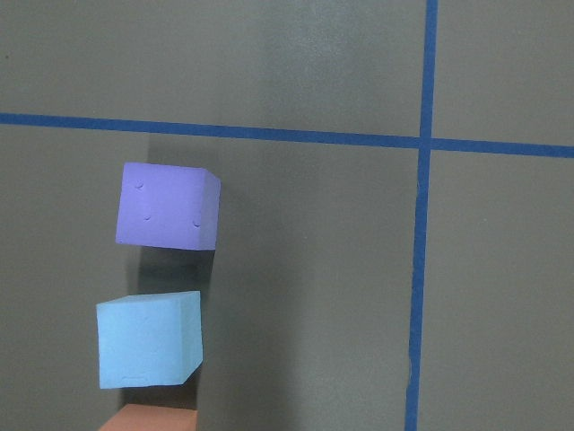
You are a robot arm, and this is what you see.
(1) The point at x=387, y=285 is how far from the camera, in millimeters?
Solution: 351 mm
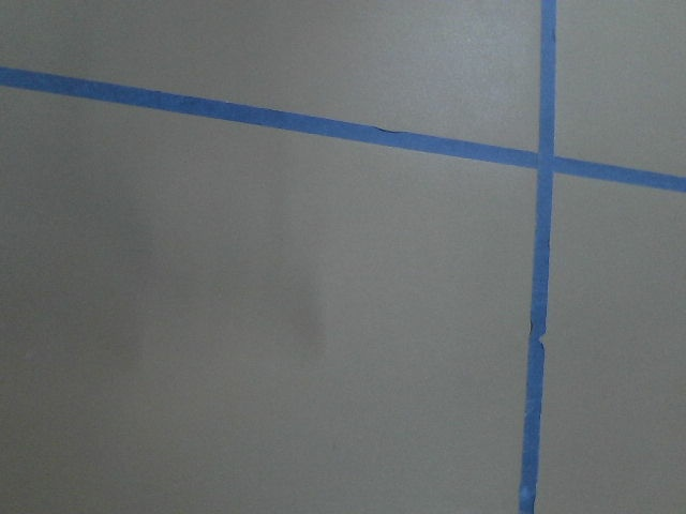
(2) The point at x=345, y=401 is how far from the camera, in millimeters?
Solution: 259 mm
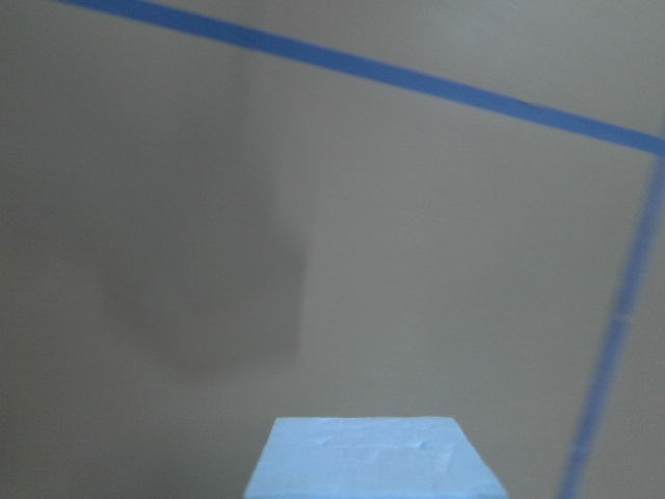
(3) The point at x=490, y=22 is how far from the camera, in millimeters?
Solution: 249 mm
